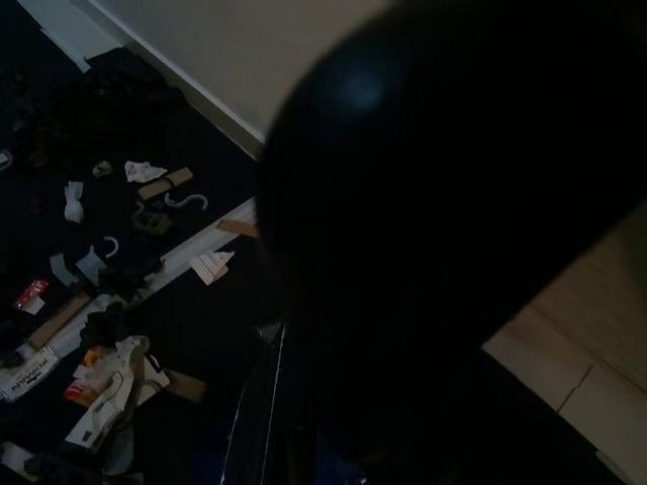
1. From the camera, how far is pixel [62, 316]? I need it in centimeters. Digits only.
79.9
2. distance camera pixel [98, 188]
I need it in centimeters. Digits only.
97.3
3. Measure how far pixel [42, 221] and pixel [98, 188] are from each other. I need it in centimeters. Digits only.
13.8
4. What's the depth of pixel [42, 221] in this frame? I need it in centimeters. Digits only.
91.9
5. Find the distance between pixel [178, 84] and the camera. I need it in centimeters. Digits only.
113.8
